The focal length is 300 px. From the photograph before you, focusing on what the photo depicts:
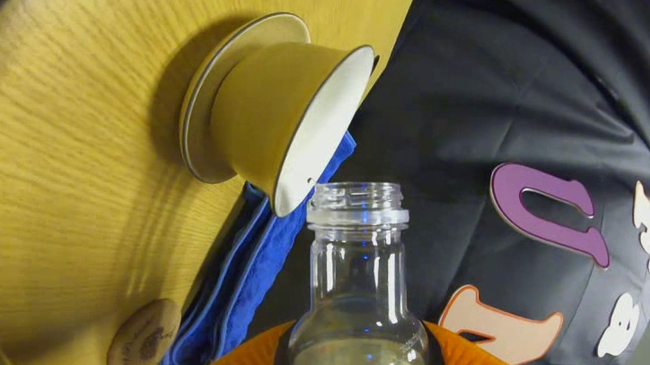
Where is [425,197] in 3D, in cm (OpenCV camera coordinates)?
(18.3, 3.1, 50.2)

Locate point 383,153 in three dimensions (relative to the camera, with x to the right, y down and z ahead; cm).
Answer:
(10.9, -6.2, 52.4)

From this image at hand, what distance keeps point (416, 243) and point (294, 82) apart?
1.572 ft

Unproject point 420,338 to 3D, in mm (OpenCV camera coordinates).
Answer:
(35, 69, 91)

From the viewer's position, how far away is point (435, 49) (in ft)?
1.635

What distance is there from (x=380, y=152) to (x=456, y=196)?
0.565 ft

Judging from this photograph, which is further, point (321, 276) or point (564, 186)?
point (564, 186)

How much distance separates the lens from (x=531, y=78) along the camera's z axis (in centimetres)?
43.5

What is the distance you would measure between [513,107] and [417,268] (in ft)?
1.324

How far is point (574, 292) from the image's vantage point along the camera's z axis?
1.388ft

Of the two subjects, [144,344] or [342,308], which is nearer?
[342,308]

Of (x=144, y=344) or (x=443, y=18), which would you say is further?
(x=443, y=18)

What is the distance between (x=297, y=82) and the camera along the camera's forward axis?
3.46 inches

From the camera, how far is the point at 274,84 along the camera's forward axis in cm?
9.1

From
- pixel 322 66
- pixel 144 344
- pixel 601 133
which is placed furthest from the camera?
pixel 601 133

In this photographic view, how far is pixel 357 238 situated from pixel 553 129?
0.584 m

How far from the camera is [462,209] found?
1.586 feet

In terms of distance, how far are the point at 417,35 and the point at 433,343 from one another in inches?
24.26

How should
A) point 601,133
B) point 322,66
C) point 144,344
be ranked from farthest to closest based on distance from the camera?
point 601,133
point 144,344
point 322,66

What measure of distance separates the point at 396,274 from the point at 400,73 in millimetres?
522

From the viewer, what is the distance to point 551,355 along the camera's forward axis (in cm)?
38.7

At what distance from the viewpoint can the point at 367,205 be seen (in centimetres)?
9.8

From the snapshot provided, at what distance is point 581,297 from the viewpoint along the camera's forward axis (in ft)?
1.374
